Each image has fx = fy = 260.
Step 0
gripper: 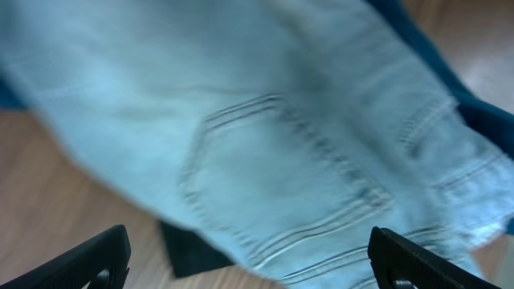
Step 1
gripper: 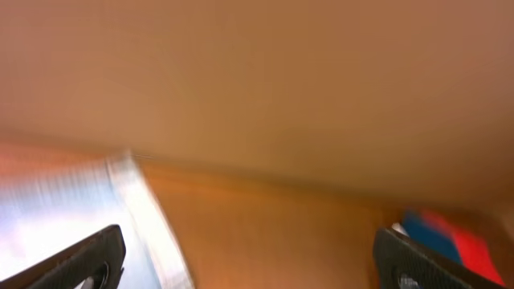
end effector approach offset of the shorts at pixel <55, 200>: 179 mm
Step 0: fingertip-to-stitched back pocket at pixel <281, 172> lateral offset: right 21 mm
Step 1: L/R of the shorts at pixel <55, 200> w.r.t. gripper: left
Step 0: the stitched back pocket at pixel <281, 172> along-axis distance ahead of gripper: 108 mm
